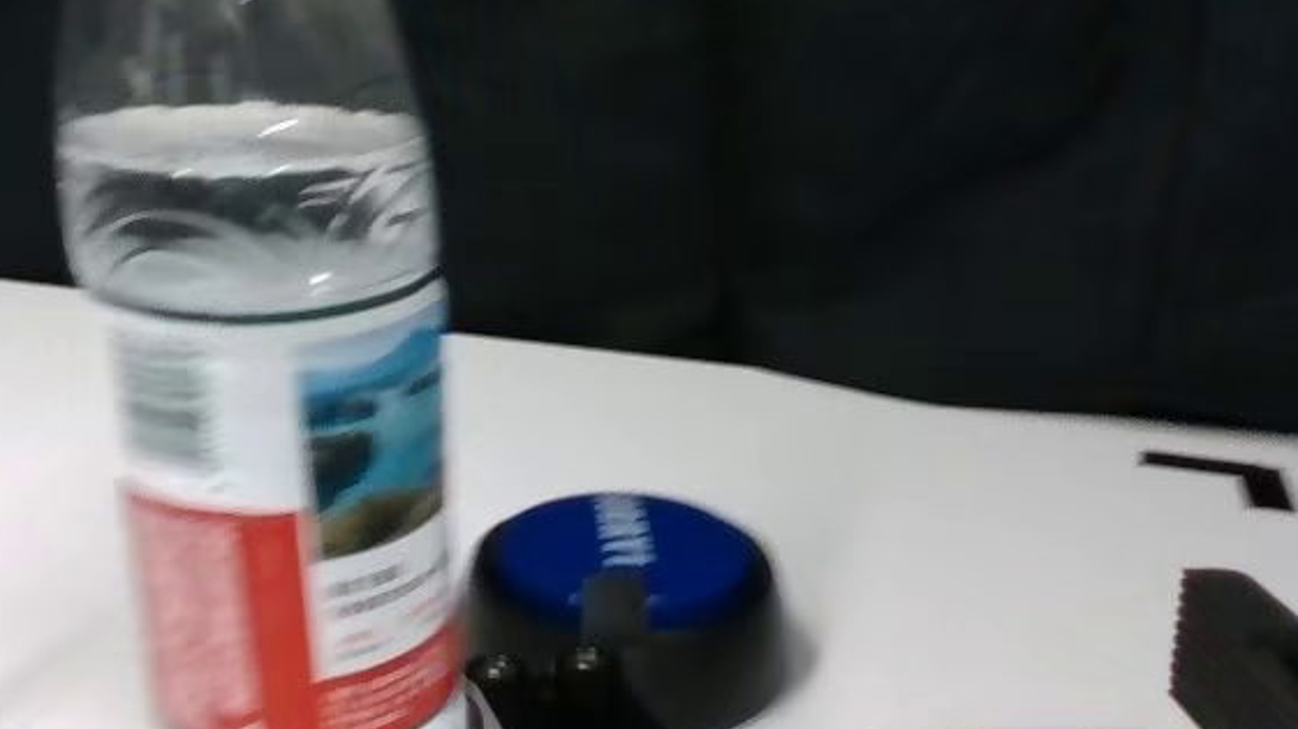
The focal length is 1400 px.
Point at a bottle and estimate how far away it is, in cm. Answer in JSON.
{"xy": [246, 183], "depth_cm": 22.4}
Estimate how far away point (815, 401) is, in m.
0.557
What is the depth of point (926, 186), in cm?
52.5
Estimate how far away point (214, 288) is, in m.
0.229
